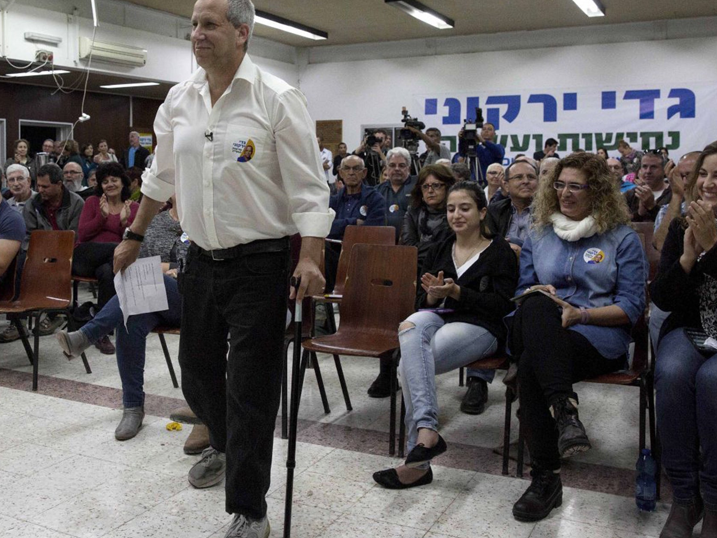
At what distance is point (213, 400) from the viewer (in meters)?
2.25

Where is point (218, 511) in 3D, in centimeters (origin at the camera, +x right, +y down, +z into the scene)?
(-45, 78, 234)

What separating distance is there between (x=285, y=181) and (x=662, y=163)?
3.52 metres

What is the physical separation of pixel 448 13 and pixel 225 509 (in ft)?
30.5

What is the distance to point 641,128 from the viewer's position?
10.8m

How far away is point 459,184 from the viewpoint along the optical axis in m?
3.06

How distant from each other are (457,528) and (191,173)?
132cm

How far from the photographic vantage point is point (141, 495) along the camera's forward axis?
8.06ft

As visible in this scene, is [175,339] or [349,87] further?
[349,87]

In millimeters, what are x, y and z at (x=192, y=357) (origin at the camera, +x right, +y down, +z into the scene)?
(-502, 265, 2206)

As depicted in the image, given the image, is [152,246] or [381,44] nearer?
[152,246]

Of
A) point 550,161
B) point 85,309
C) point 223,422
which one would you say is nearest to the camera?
point 223,422

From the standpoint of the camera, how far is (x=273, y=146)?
2.01 metres

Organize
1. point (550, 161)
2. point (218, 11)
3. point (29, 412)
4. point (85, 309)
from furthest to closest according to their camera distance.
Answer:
1. point (85, 309)
2. point (550, 161)
3. point (29, 412)
4. point (218, 11)

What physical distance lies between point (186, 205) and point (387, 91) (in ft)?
35.7

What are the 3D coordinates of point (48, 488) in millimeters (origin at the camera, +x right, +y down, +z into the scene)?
(-1063, 752, 2502)

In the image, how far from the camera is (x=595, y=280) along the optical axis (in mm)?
2608

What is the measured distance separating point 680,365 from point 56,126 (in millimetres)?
11932

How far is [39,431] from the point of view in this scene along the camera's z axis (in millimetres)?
3078

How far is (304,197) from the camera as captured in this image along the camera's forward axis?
1964 mm

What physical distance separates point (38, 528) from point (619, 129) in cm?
1033

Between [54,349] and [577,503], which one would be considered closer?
[577,503]

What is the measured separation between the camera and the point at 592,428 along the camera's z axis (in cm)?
320
